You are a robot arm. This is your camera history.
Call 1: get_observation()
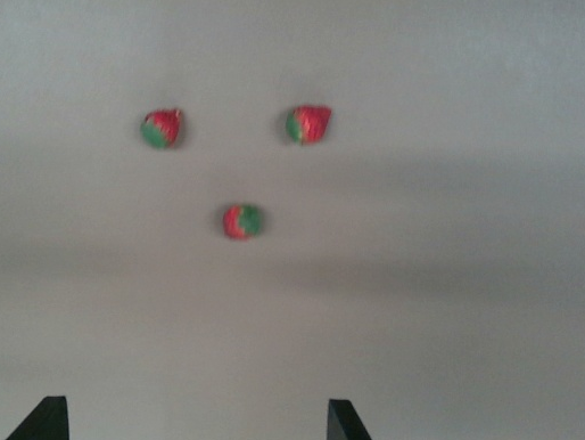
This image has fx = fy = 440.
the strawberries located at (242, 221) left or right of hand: Right.
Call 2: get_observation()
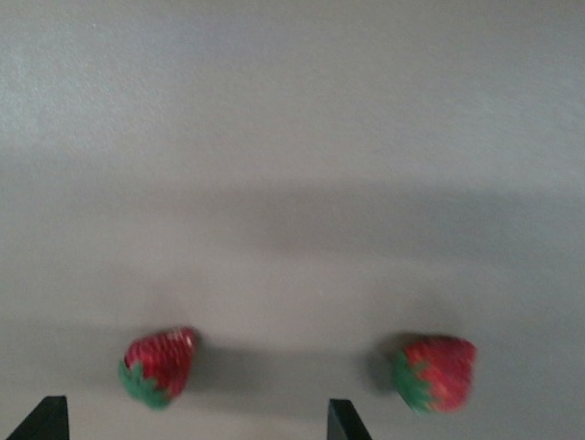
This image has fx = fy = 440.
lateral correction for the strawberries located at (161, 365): Left: 1.9 cm.
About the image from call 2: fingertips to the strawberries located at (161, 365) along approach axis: 2.2 cm.
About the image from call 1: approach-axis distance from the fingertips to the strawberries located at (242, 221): 22.6 cm.
